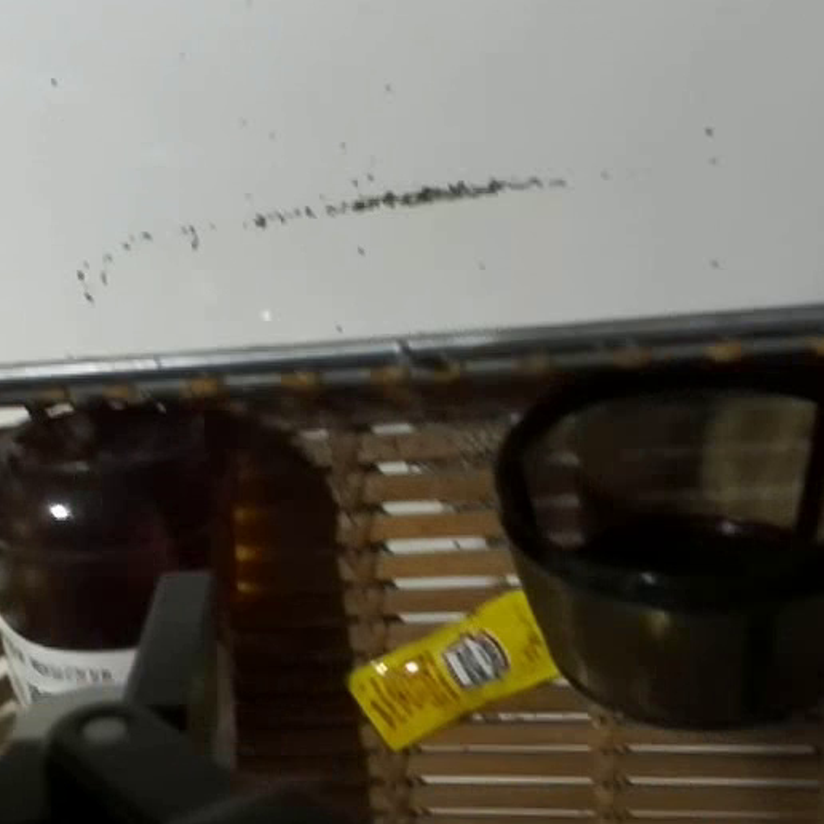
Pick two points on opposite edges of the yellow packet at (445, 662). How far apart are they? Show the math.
Physical size ≈ 3.2 cm
Edge pixels: (431, 631), (470, 713)
Apparent size = √((470 − 431)² + (713 − 631)²) = 91 px
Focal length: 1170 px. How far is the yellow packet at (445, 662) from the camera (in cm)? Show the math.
Distance = focal length × physical size / apparent size = 1170 × 3.2 / 91 = 41.1 cm
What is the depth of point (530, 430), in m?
0.309
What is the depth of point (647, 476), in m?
0.335
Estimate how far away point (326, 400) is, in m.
0.351
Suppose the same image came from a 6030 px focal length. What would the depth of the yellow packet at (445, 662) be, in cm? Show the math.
Distance = focal length × physical size / apparent size = 6030 × 3.2 / 91 = 212.0 cm
